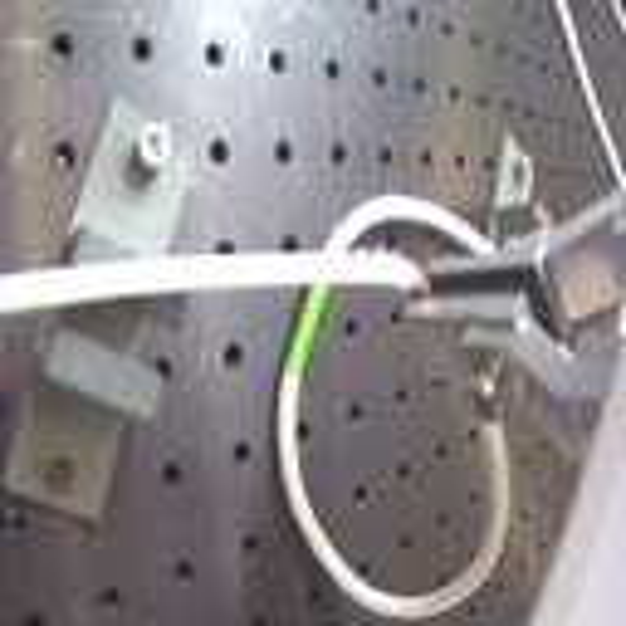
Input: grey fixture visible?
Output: yes
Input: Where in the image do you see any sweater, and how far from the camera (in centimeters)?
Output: I don't see any sweater in this image.
